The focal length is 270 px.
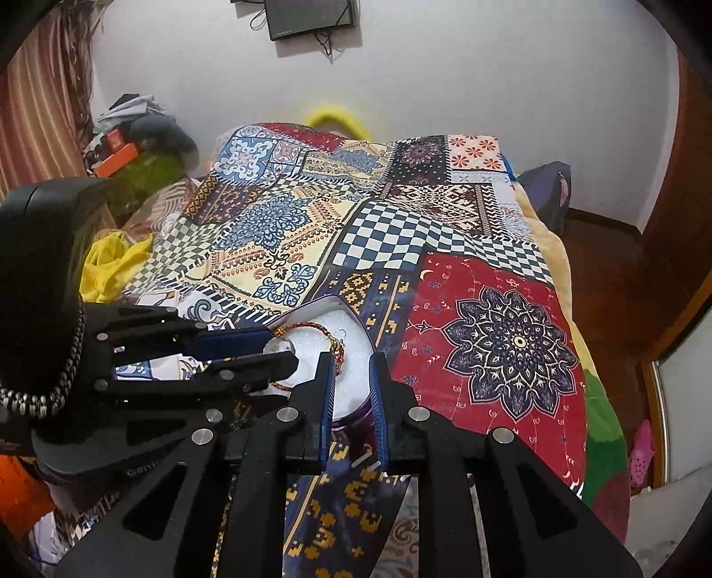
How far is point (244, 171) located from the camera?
533 mm

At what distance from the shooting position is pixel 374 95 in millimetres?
1032

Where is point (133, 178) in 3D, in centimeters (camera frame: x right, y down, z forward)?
(-117.7, -64.2, 107.5)

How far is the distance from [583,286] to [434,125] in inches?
40.72

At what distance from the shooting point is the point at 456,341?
0.615 feet

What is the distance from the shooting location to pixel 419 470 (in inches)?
2.53

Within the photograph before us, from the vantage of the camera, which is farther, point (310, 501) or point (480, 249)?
point (480, 249)

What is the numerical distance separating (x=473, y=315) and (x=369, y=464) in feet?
0.437

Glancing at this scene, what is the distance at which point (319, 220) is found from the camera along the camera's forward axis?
1.020 ft

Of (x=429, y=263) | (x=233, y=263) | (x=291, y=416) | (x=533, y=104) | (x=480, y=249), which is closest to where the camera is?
(x=291, y=416)

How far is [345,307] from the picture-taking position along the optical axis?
19.8 cm

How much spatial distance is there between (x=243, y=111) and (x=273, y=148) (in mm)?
1003

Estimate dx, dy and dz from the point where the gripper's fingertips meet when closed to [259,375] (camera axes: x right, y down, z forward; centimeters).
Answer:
(-4.6, 0.5, 0.2)

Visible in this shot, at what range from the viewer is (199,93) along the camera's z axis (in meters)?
1.079

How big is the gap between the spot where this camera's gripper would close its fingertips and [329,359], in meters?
0.019

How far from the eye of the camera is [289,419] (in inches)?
2.94

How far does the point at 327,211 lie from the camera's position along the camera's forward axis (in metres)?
0.325

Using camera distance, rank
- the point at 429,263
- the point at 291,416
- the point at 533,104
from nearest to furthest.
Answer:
the point at 291,416 → the point at 429,263 → the point at 533,104

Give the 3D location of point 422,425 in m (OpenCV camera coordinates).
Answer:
(0.022, 0.039, 0.072)

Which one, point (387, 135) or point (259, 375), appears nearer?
point (259, 375)

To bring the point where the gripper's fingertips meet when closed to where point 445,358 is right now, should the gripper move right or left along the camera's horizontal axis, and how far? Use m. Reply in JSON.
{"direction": "right", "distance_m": 0.068}

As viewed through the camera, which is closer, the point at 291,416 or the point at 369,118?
the point at 291,416

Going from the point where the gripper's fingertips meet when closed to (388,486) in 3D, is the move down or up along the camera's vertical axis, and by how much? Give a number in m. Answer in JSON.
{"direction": "down", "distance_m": 0.070}

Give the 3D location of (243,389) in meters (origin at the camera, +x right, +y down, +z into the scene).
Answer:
(-0.051, 0.046, 0.122)

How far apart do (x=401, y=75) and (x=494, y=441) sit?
135.7cm

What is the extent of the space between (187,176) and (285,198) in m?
1.680

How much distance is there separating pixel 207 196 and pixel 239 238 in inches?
10.47
